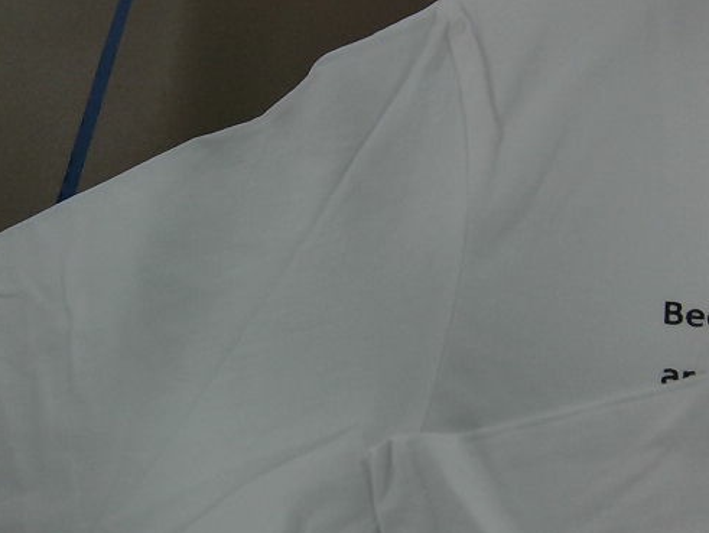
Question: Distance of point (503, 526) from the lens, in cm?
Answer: 24.2

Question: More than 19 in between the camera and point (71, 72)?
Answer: No

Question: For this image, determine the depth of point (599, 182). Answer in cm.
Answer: 27.5

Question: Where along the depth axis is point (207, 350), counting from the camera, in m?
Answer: 0.295

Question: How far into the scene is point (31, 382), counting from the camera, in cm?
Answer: 31.3

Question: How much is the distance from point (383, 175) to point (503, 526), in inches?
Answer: 5.9

